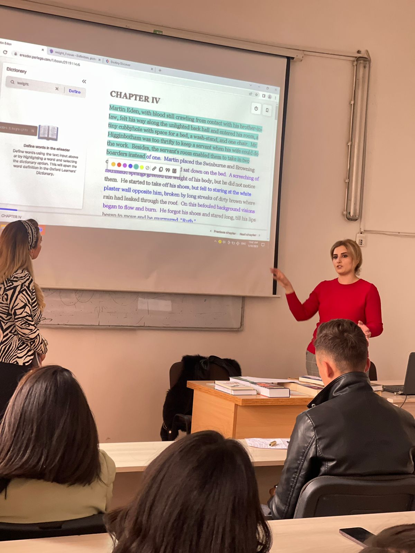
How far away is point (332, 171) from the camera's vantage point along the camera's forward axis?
462 centimetres

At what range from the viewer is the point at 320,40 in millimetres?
4559

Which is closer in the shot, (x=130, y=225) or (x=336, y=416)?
(x=336, y=416)

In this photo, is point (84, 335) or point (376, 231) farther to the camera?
point (376, 231)

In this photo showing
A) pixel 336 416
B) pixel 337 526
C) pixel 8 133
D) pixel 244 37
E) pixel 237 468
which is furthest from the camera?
pixel 244 37

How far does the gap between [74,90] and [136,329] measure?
1.72m

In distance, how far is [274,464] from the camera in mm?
2066

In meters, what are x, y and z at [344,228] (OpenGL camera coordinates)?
(1.15, 0.40, -4.67)

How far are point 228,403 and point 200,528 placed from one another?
6.55 ft

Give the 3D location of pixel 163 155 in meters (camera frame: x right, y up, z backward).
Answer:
(-0.32, 0.88, -4.06)

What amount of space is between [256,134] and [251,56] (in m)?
0.60

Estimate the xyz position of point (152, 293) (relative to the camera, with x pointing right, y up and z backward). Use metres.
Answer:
(-0.40, -0.13, -4.10)

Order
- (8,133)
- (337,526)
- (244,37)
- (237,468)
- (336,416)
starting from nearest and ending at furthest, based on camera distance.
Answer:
(237,468) → (337,526) → (336,416) → (8,133) → (244,37)

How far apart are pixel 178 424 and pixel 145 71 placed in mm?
2456

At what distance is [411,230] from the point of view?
192 inches

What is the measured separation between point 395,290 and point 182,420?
7.82 feet

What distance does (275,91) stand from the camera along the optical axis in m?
4.37

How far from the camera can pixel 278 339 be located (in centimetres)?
452

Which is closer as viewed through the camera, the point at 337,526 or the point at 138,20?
the point at 337,526

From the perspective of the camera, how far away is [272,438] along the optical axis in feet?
8.94

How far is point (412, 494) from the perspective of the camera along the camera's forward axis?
1540 millimetres

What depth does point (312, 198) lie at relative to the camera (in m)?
4.57

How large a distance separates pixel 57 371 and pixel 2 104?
278 cm
